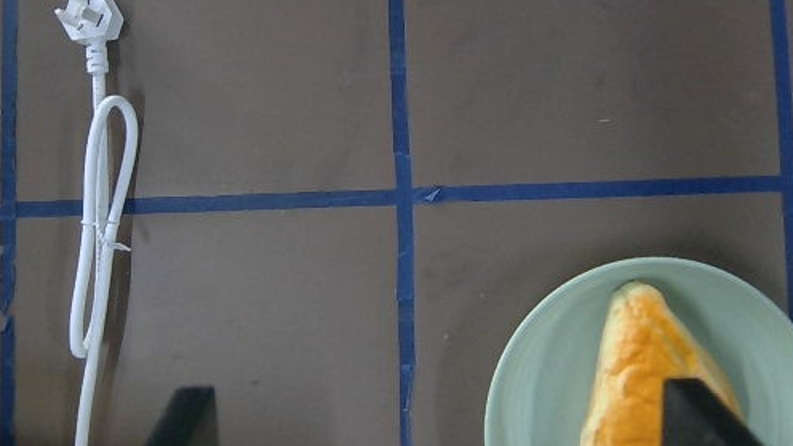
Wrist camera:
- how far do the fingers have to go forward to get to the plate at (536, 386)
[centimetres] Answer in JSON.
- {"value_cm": 27}
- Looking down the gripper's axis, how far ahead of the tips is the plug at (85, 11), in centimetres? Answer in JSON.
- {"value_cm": 29}
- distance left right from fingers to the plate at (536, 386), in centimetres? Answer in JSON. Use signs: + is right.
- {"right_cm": 8}
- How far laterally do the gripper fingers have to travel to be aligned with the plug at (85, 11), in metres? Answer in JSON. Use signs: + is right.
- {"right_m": -0.19}
